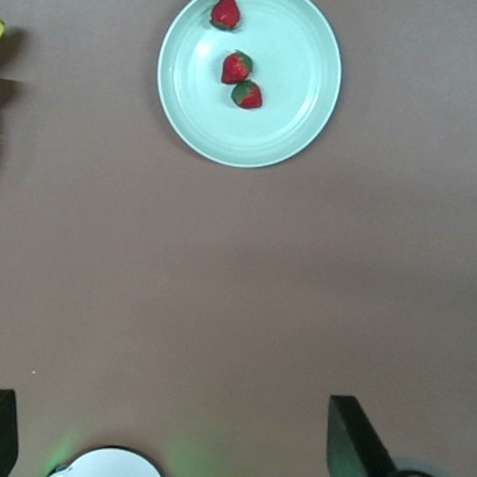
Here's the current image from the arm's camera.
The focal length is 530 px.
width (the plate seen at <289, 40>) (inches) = 7.9
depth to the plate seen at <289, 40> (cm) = 58.5
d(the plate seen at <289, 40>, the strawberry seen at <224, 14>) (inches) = 3.2
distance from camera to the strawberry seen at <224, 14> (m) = 0.552
